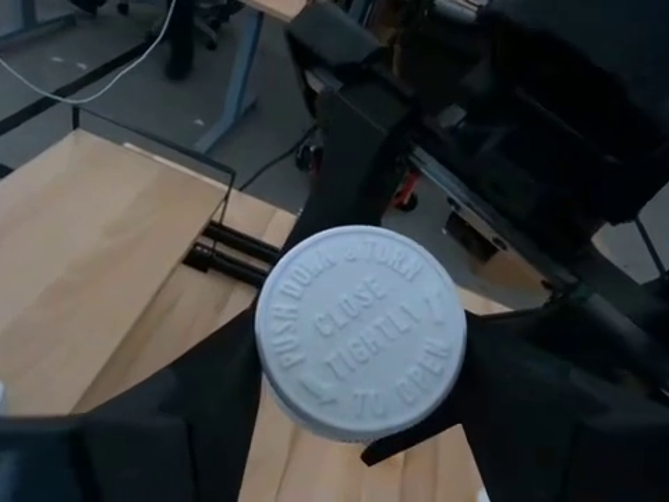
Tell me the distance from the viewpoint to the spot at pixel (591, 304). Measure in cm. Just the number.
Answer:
12.8
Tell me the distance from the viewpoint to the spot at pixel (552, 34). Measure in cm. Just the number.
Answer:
9.8
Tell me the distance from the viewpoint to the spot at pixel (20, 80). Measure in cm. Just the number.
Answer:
220.2
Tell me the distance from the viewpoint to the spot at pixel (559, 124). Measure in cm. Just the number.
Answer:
12.5
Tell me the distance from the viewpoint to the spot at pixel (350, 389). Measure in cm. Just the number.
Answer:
8.8
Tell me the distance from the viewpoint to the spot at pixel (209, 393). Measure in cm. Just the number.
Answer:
6.5
